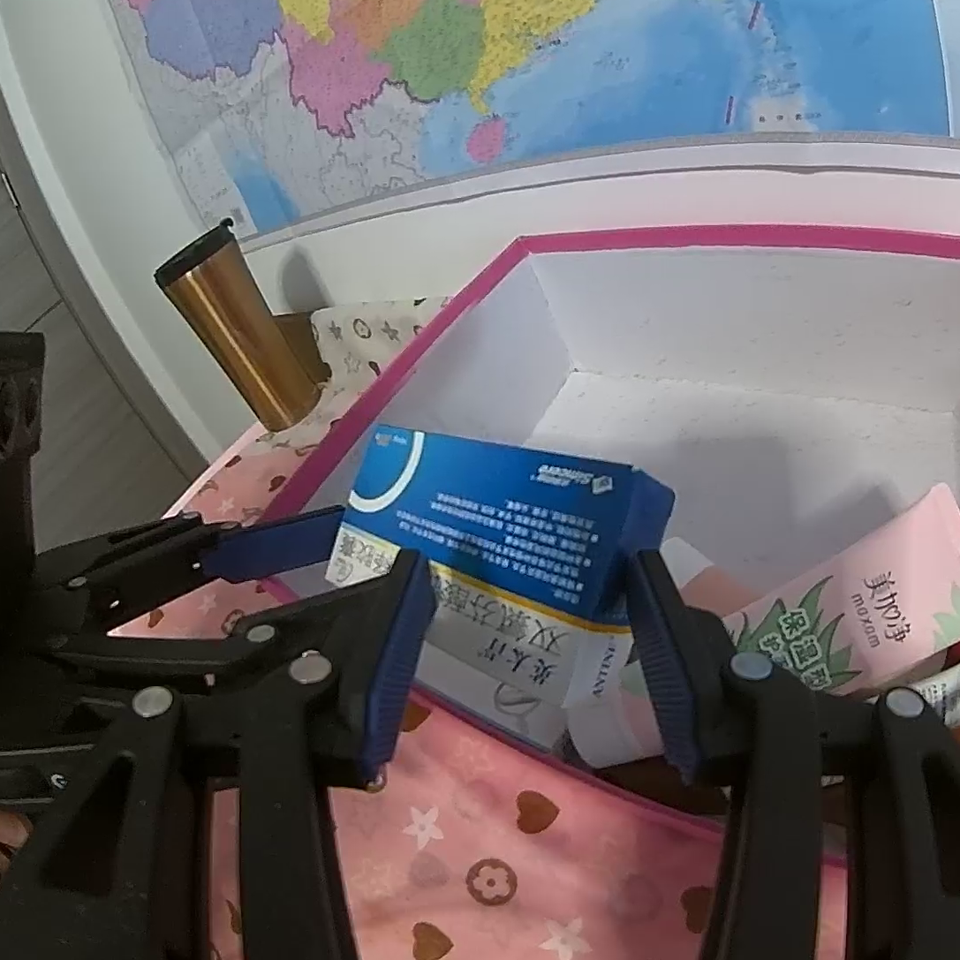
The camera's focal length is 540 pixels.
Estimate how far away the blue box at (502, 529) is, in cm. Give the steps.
Actual size ≈ 5.6 cm
Edges: (462, 659), (527, 449)
Apparent size = √((527 - 462)² + (659 - 449)²) = 220 px
Depth = focal length × actual size / apparent size = 540 × 5.6 / 220 = 13.7 cm
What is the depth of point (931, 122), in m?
0.170
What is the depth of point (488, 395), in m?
0.308
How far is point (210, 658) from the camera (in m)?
0.097
